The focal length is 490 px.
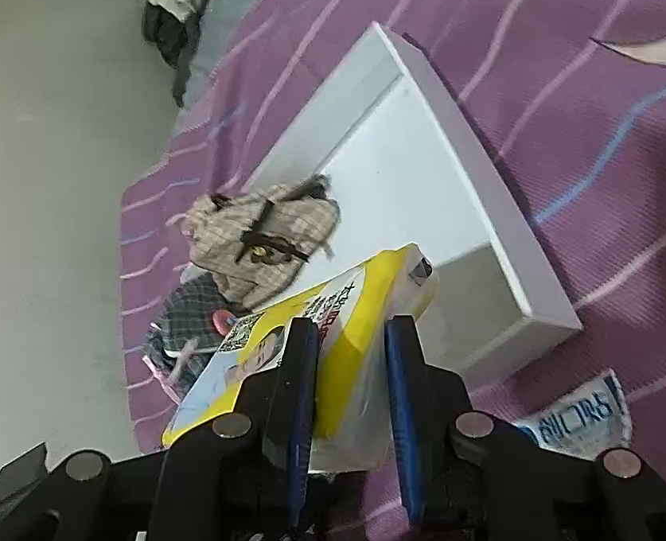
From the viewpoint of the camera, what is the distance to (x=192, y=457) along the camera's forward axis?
0.073 metres

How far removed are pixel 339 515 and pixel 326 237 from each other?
16.6 centimetres

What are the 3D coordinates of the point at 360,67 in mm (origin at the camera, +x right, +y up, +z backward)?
(15, 118, -266)

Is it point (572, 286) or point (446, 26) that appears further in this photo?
point (446, 26)

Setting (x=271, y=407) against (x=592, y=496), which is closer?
(x=592, y=496)

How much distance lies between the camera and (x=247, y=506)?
0.228ft

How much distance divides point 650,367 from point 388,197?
16.9 centimetres

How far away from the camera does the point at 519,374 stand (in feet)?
0.581

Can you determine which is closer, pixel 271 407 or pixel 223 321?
pixel 271 407

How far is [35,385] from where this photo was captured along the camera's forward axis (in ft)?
1.678

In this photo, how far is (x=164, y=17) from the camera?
2.554ft

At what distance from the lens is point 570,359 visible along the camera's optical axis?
0.162 metres

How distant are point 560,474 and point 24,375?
613 millimetres

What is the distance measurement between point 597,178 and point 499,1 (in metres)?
0.101

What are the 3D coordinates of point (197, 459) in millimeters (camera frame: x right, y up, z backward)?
(-22, -31, -73)

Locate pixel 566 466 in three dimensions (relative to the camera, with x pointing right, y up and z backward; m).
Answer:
(0.038, -0.033, -0.069)

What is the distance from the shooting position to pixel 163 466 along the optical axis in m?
0.071

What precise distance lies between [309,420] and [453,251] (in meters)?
0.151

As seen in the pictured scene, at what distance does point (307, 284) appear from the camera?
316 mm

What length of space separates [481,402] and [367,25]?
226 mm

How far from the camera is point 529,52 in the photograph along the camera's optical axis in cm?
18.8

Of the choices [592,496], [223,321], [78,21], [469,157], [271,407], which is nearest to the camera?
[592,496]

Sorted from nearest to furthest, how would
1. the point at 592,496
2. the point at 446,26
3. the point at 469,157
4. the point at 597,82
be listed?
the point at 592,496 → the point at 597,82 → the point at 469,157 → the point at 446,26
